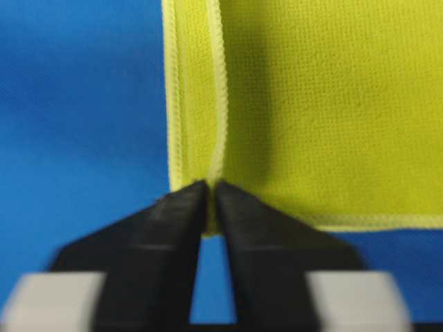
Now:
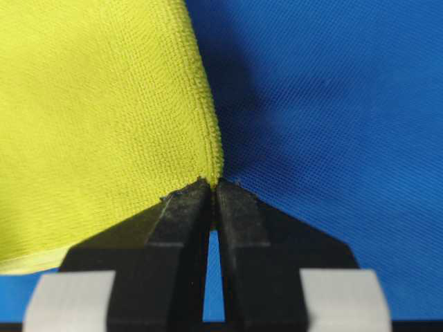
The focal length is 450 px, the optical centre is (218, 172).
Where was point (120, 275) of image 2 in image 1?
on the gripper
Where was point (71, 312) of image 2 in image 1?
on the gripper
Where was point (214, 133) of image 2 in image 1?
moved
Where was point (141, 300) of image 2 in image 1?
on the gripper
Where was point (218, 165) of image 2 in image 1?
moved
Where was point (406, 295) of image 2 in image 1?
out of view
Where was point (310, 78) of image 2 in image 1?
out of view
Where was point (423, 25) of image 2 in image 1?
out of view
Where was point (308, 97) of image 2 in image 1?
out of view
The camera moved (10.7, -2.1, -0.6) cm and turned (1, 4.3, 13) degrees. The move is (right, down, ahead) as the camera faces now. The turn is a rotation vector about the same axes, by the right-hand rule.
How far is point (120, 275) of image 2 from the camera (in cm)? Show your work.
Match in image 1: it moves with the camera, so can't triangulate
Estimated depth ≈ 7.8 cm
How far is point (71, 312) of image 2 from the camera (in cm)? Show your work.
Match in image 1: it moves with the camera, so can't triangulate
Estimated depth ≈ 7.6 cm
